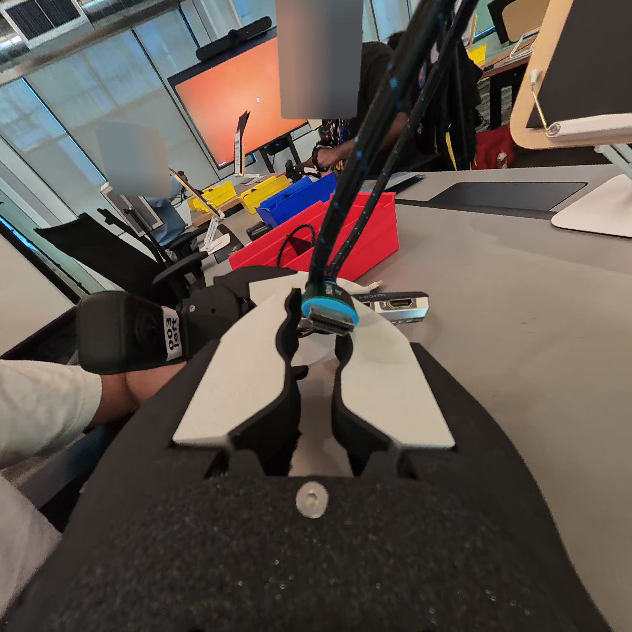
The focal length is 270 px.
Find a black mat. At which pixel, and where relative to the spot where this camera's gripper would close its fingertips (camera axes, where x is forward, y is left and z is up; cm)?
(506, 195), offset (35.8, -36.0, 21.8)

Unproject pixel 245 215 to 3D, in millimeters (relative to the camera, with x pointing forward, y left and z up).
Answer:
(1603, 429, 606)

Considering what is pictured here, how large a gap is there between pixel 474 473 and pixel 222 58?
13.822 feet

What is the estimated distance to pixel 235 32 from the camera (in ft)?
9.050

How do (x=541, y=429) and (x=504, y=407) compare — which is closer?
(x=541, y=429)

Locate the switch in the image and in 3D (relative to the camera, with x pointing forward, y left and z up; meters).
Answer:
(403,304), at (0.187, -0.062, 0.008)

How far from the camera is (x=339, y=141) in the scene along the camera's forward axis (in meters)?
1.218

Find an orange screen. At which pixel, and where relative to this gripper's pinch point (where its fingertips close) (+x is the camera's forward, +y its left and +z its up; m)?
(232, 102), offset (2.997, 0.984, 2.513)

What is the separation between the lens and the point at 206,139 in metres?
3.208

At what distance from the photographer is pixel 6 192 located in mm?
3587

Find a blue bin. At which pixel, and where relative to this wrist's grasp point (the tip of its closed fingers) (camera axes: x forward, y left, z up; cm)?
[294, 201], offset (81.3, 7.7, 40.1)

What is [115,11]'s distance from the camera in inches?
117.32

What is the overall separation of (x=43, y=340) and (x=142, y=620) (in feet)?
2.230

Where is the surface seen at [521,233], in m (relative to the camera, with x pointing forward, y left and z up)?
(0.399, -0.309, 0.125)

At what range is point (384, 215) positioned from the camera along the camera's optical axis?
1.478 feet

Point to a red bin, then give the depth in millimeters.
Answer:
(376,232), 459 millimeters

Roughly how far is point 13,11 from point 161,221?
10.748 ft

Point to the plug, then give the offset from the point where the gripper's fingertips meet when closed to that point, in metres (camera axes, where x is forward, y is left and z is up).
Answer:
(328, 307), offset (-0.047, -0.005, -0.008)

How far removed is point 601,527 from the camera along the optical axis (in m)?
0.160

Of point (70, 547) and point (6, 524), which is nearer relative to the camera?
point (70, 547)

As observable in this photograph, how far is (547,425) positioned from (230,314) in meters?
0.264

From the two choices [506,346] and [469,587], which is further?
[506,346]

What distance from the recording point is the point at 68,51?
131.74 inches
